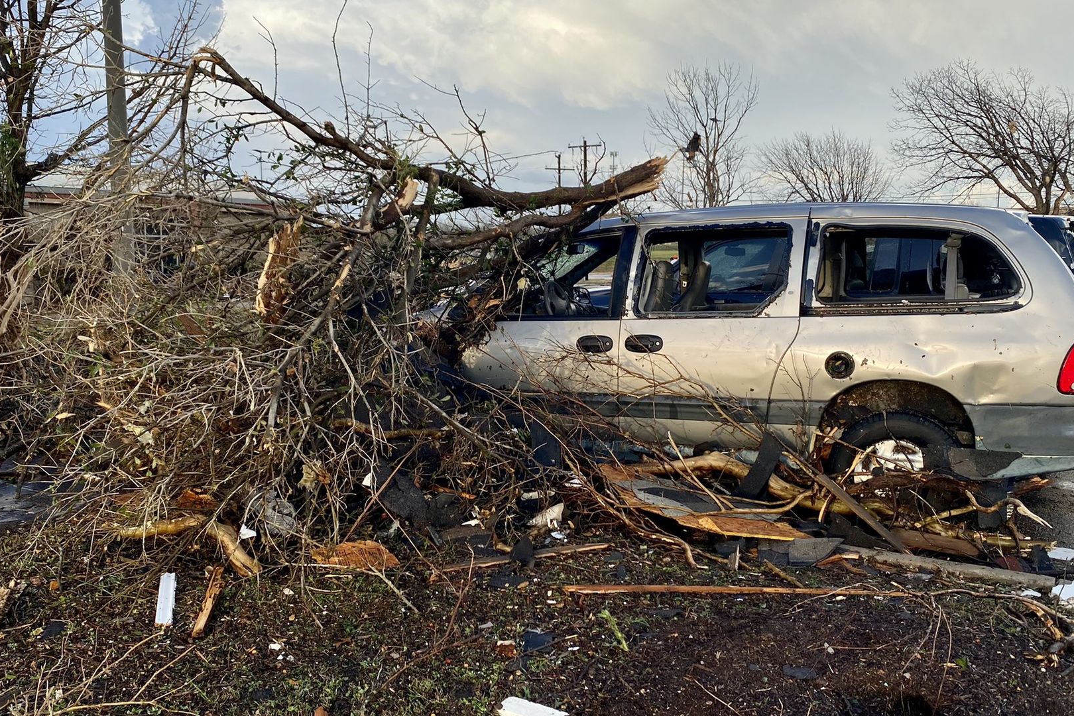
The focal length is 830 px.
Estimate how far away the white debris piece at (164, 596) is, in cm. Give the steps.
Endpoints: (169, 572), (162, 626)
Real span ≈ 24.1 cm
Span in the image = √((169 − 162)² + (626 − 572)²) = 54 px
Depth = focal length × real span / span in the image = 830 × 24.1 / 54 = 370.4 cm
